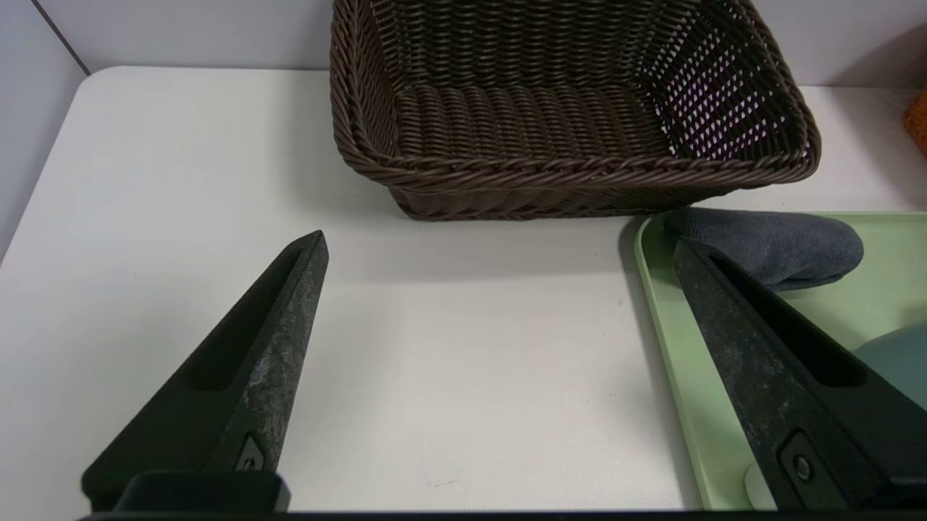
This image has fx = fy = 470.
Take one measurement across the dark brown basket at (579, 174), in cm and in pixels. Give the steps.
Real span ≈ 29.9 cm
Opposite edges: (332, 110), (810, 110)
Span in the image = 810 - 332 = 478 px
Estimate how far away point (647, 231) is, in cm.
35.2
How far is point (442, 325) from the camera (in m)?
0.31
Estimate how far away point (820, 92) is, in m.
0.48
